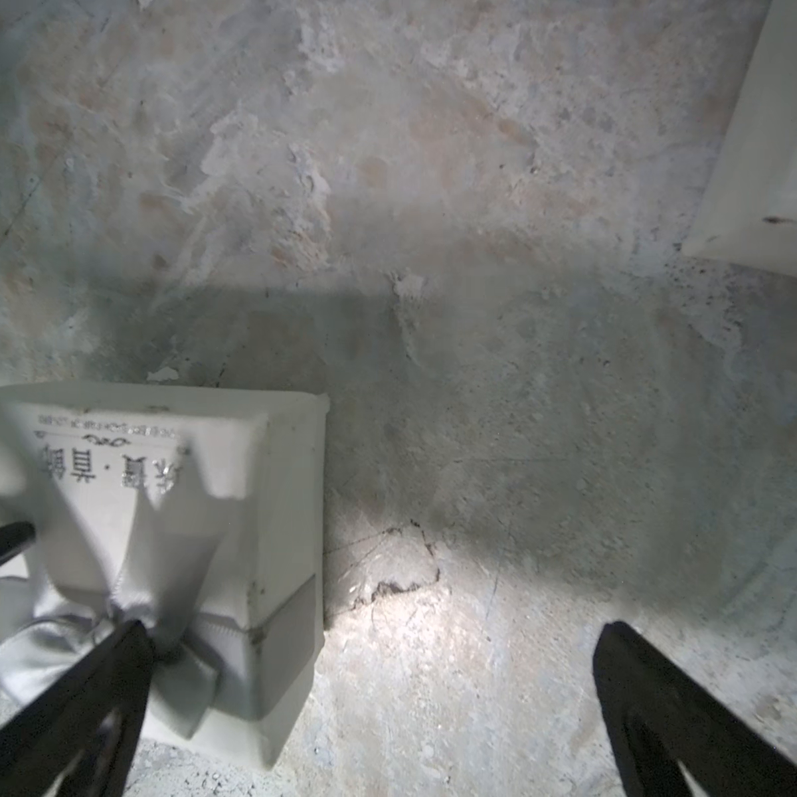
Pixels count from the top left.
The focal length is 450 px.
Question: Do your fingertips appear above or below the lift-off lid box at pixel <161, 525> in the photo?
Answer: In the photo, the fingertips are below the lift-off lid box at pixel <161, 525>.

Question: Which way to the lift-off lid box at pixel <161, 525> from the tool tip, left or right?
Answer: Left!

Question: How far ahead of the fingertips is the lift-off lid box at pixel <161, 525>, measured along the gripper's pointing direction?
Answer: 0.016 m or so.

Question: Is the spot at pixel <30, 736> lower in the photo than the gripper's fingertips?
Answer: Yes.

